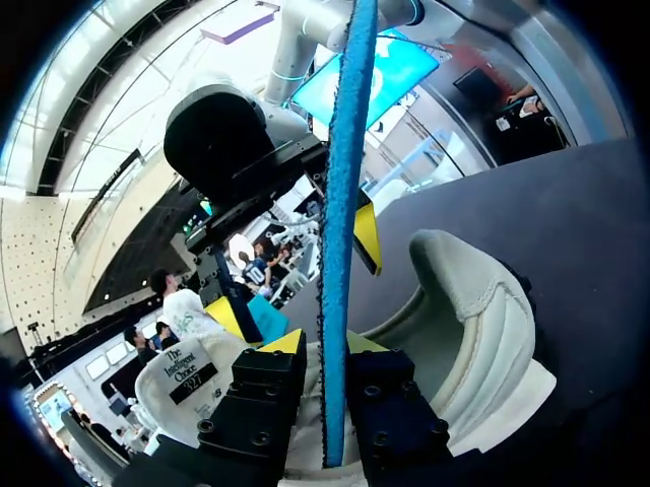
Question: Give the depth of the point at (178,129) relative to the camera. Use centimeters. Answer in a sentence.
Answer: Along the camera's viewing axis, the point at (178,129) is 9.2 centimeters out.

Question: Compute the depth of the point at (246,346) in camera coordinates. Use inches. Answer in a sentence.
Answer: The distance from the camera to the point at (246,346) is 4.4 inches.

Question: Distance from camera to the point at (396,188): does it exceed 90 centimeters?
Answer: Yes.

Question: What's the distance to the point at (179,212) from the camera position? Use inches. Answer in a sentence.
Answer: From the viewpoint of this photo, the point at (179,212) is 229.7 inches away.

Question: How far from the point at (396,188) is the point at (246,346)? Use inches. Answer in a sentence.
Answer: The vector from the point at (246,346) to the point at (396,188) has a length of 62.8 inches.

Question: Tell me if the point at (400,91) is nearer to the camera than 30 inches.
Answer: No.

